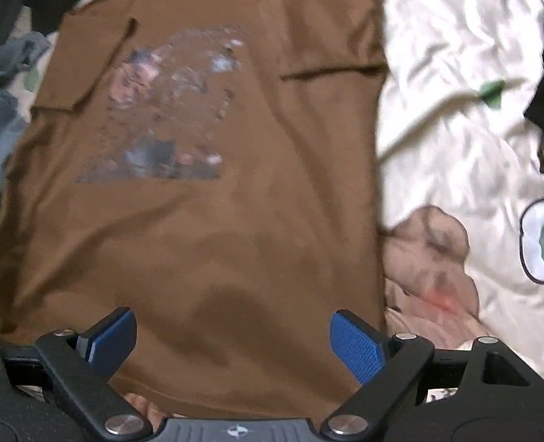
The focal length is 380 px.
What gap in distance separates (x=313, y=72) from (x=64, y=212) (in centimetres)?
35.7

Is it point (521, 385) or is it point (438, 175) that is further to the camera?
point (438, 175)

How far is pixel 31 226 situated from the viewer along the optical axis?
45.5 cm

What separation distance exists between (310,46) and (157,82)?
0.211m

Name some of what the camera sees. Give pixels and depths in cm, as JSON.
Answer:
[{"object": "printed white sheet", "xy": [473, 163], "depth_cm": 34.8}]

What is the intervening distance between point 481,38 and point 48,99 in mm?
631

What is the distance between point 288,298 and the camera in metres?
0.338

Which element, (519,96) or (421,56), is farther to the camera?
(421,56)

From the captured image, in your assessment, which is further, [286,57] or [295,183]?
[286,57]

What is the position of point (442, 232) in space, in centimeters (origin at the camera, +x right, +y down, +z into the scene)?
(16.2, 1.1, 33.6)

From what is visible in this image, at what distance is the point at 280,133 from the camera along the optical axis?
40.3 centimetres

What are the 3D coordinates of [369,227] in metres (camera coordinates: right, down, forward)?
(0.089, 0.005, 0.340)

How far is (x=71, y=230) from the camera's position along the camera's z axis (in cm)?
43.1

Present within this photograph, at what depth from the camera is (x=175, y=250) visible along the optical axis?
38.2cm

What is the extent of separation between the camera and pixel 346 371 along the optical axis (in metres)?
0.312

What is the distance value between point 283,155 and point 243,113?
3.18 inches

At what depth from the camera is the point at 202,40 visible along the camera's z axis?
482 mm

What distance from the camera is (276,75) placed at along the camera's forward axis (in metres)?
0.431
